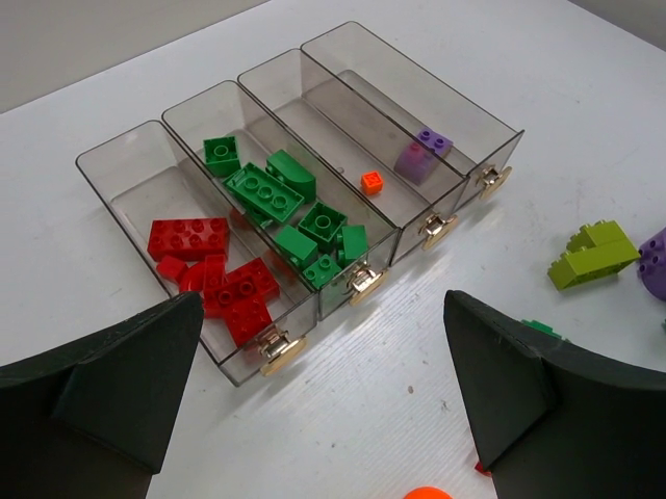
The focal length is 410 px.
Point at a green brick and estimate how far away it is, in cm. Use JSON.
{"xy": [283, 166], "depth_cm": 36.6}
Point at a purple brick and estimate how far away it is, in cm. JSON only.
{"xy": [646, 264], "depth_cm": 35.7}
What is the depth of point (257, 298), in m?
0.301
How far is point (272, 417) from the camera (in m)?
0.296
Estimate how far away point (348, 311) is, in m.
0.338
